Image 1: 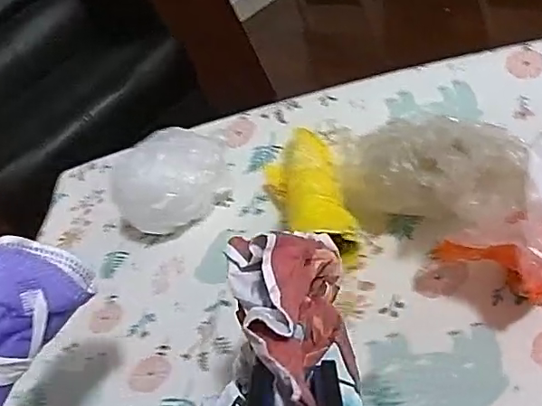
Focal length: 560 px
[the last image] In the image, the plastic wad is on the left.
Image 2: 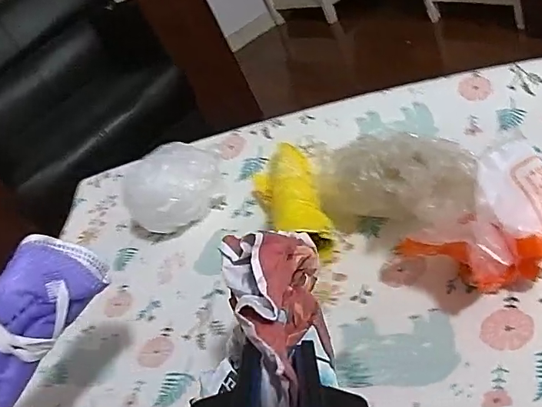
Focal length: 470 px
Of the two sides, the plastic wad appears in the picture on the left.
